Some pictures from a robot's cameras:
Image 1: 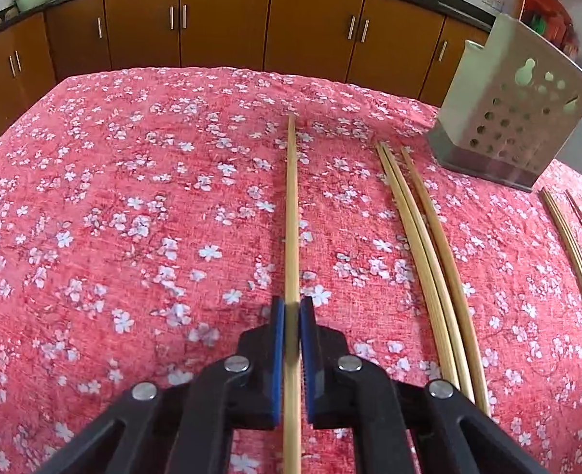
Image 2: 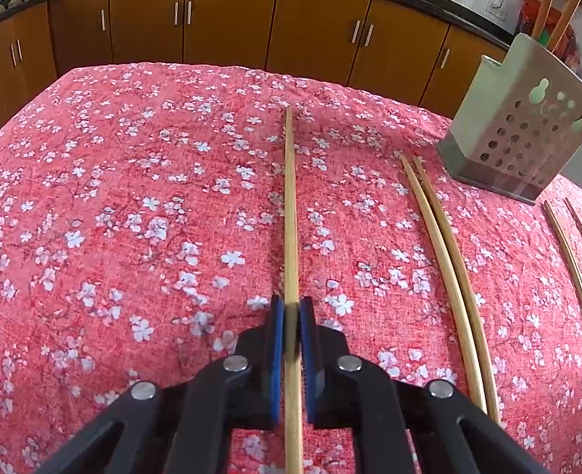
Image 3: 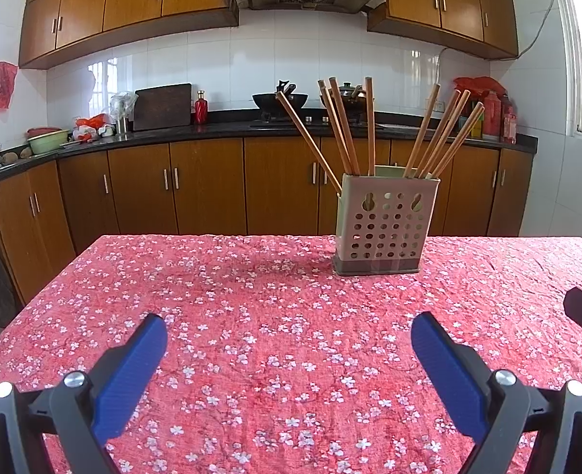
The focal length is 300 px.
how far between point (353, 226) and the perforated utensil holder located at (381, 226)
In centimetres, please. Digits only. 4.0
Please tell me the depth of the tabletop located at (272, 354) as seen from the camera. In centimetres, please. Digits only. 26.8
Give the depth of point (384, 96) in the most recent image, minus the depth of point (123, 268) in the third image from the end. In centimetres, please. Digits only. 170.3
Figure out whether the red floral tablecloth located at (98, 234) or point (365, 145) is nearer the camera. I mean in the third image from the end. red floral tablecloth located at (98, 234)
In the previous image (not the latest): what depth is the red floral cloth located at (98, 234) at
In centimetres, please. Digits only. 13.4
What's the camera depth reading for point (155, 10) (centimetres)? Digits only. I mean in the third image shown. 118.9
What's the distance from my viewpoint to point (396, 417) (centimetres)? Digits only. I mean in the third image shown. 19.7
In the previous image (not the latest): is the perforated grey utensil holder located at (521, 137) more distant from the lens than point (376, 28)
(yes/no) no
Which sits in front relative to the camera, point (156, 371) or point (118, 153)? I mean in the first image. point (156, 371)
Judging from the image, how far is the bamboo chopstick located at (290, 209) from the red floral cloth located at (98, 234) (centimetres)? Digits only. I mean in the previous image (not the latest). 10.6
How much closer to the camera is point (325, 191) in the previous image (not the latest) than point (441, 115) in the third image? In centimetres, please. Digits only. 171.3
